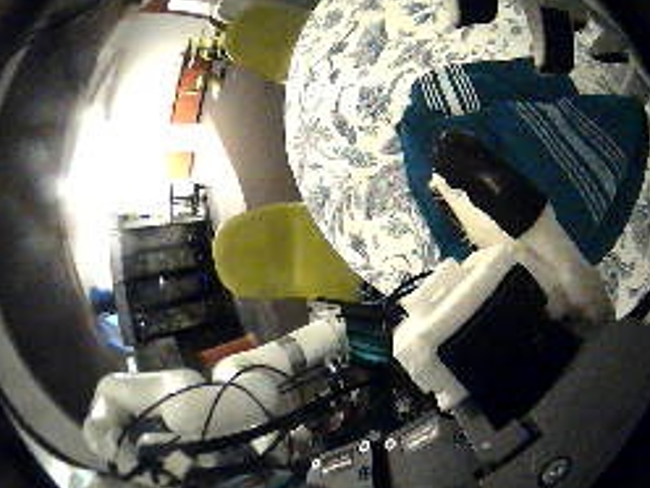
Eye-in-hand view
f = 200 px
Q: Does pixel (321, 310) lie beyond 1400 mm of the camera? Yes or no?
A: no
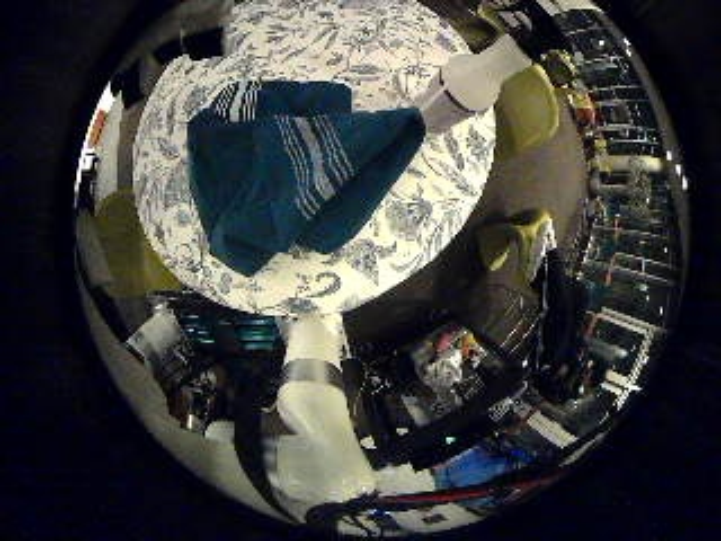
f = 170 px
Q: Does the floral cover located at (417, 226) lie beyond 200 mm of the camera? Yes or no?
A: yes
